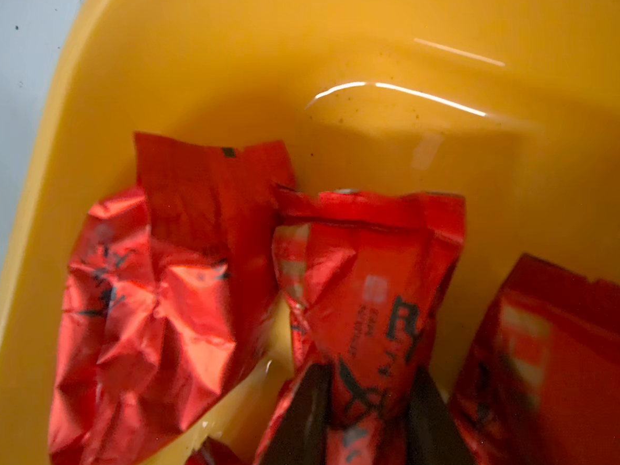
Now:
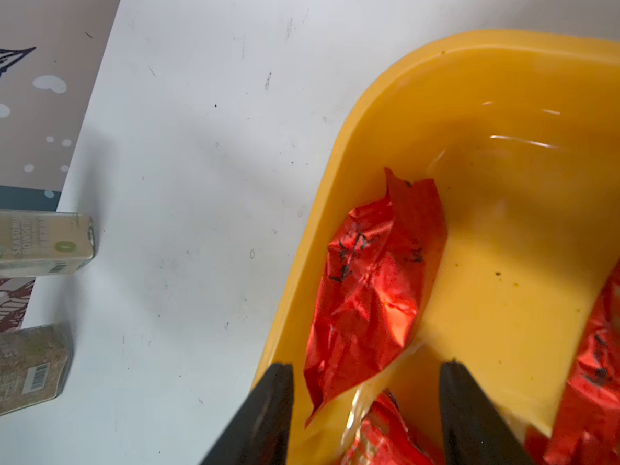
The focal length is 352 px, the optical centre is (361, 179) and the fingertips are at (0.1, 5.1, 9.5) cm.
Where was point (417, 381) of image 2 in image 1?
[265, 410]
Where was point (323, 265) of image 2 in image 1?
[63, 295]
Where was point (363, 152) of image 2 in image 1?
[118, 101]
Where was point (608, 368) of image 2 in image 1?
[488, 421]
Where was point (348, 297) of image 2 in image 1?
[125, 335]
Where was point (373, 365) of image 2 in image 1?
[170, 427]
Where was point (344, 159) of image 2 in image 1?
[66, 116]
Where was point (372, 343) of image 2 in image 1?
[169, 395]
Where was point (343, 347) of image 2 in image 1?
[111, 412]
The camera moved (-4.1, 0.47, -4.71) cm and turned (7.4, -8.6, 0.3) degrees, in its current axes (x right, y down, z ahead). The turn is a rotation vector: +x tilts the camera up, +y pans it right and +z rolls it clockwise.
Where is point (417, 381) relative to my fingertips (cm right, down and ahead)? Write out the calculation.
In image 1: (265, 410)
Lens distortion: small
With the camera's turn undone = (265, 410) rotated by (-7.4, 8.6, -0.3) degrees = (315, 473)
Disparity in x = 315 - 417 = -102 px
Pixels from centre = 315 - 361 = -46 px
Depth = (focal length * move right - pixels from centre * move ahead) / disparity = (352 * (-4.1) - (-46) * (-4.71)) / (-102) = (-1443.2 - 216.66) / (-102) = -1659.86 / (-102) = 16.3 cm
Right of the camera ≈ 2.6 cm
Down from the camera ≈ 8.7 cm
From the fingertips = (right, down, depth) - fingertips = (2.6, 8.7, 16.3) - (0.1, 5.1, 9.5) = (2.5, 3.6, 6.8) cm
Would closing now pinch that exact spot? no
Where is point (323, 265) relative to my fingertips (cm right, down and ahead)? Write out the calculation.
In image 1: (63, 295)
Lens distortion: small
With the camera's turn undone = (63, 295) rotated by (-7.4, 8.6, -0.3) degrees = (133, 334)
Disparity in x = 133 - 323 = -190 px
Pixels from centre = 133 - 361 = -228 px
Depth = (focal length * move right - pixels from centre * move ahead) / disparity = (352 * (-4.1) - (-228) * (-4.71)) / (-190) = (-1443.2 - 1073.88) / (-190) = -2517.08 / (-190) = 13.2 cm
Right of the camera ≈ -1.4 cm
Down from the camera ≈ 3.0 cm
From the fingertips = (right, down, depth) - fingertips = (-1.4, 3.0, 13.2) - (0.1, 5.1, 9.5) = (-1.5, -2.1, 3.7) cm
Would closing now pinch that exact spot? no
